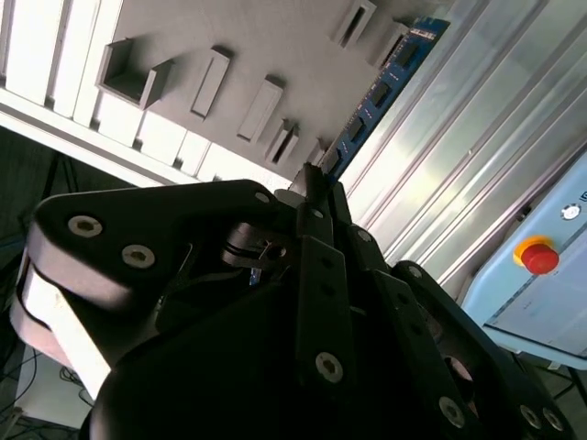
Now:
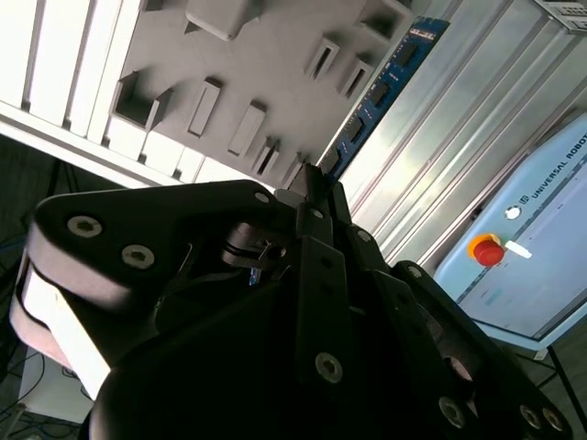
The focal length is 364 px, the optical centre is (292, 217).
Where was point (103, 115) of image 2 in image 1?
[91, 93]
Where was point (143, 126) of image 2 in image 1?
[137, 101]
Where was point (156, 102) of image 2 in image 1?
[152, 72]
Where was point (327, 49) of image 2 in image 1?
[361, 9]
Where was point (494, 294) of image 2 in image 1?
[539, 306]
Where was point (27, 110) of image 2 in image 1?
[2, 85]
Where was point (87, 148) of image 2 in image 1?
[74, 131]
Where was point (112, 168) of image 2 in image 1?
[103, 155]
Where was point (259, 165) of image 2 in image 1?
[273, 153]
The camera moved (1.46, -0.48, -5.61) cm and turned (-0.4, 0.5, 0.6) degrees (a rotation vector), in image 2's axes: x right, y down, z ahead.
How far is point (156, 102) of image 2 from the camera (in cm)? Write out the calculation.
In image 1: (152, 72)
Lens distortion: small
With the camera's turn undone = (152, 72) rotated by (0.4, -0.5, -0.6) degrees = (146, 70)
Shift in y = 70 − 102 = -32 px
Pixels from centre = 70 − 217 = -147 px
Depth = (focal length × move down − pixels from centre × move ahead) / shift = (364 × (-0.48) − (-147) × (-5.61)) / (-32) = (-174.72 − 824.67) / (-32) = -999.39 / (-32) = 31.2 cm
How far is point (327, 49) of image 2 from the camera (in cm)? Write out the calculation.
In image 1: (361, 9)
Lens distortion: small
With the camera's turn undone = (361, 9) rotated by (0.4, -0.5, -0.6) degrees = (356, 5)
Shift in y = 5 − 49 = -44 px
Pixels from centre = 5 − 217 = -212 px
Depth = (focal length × move down − pixels from centre × move ahead) / shift = (364 × (-0.48) − (-212) × (-5.61)) / (-44) = (-174.72 − 1189.32) / (-44) = -1364.04 / (-44) = 31.0 cm
